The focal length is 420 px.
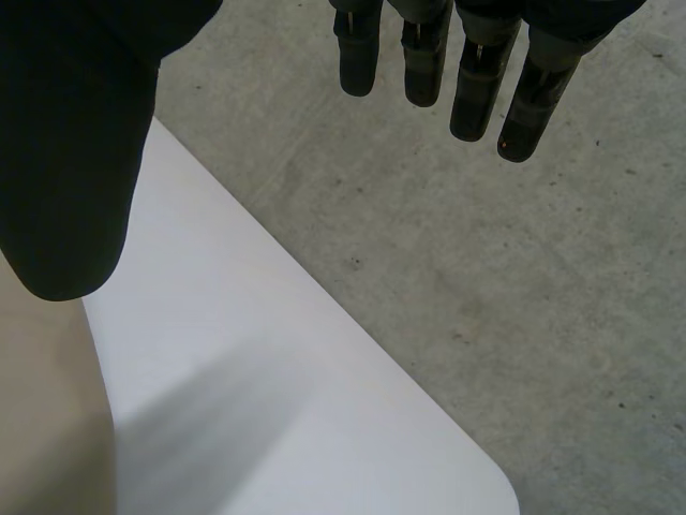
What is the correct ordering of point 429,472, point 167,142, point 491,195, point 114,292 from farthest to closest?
point 167,142 > point 491,195 > point 429,472 > point 114,292

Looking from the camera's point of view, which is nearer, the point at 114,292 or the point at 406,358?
the point at 114,292

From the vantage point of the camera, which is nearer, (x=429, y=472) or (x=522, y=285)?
(x=429, y=472)

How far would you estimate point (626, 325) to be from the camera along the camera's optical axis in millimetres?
595

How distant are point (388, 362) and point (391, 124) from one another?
38.1 cm

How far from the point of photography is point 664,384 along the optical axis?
1.943 feet

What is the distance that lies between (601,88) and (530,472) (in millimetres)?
587

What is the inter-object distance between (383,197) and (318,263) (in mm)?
160

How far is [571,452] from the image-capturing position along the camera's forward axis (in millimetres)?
649

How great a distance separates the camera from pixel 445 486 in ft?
1.768

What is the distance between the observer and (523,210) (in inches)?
24.26

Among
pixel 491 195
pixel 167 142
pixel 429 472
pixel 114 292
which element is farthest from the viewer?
pixel 167 142

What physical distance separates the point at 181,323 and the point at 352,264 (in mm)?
340

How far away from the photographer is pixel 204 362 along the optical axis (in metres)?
0.418

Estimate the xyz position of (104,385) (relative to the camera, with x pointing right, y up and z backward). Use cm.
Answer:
(-18.5, -10.4, -33.1)

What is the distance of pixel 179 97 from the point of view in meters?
0.770

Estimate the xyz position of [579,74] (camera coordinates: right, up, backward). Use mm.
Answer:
(324, 242, -564)

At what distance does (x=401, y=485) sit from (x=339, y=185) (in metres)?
0.445

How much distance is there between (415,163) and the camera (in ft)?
2.156

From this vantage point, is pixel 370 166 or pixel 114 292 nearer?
pixel 114 292

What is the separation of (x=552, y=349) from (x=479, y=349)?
0.106 meters

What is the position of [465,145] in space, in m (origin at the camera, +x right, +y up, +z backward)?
(0.188, 0.162, -0.628)

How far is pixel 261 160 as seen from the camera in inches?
29.12
